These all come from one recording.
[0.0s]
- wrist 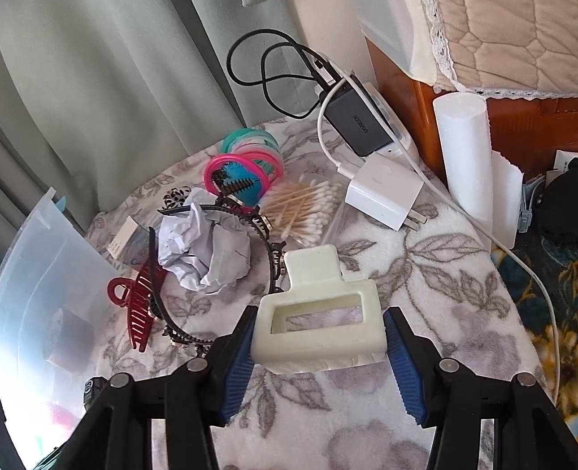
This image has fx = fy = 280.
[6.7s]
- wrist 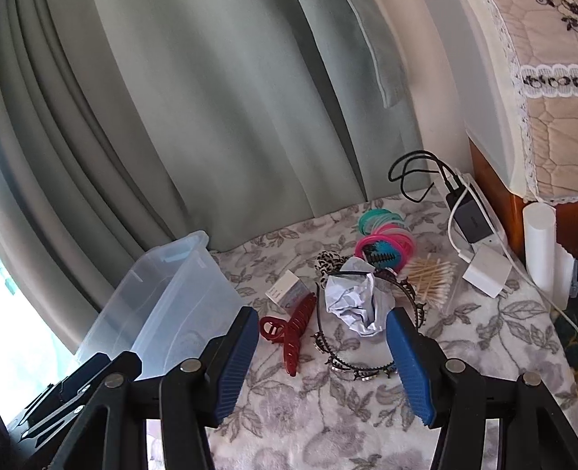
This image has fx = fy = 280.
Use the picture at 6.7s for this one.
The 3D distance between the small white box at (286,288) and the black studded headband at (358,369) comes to 13 centimetres.
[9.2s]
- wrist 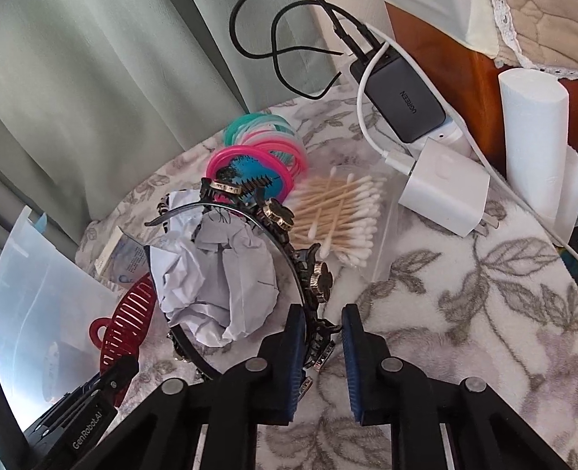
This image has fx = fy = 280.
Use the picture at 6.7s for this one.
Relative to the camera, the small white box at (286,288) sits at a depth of 35 centimetres.
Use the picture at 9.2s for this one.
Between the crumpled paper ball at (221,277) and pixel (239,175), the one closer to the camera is the crumpled paper ball at (221,277).
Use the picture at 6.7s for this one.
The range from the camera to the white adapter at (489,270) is 24 centimetres.
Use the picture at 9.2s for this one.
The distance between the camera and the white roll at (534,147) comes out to 10 centimetres.
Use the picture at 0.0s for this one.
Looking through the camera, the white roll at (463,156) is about 16 centimetres away.
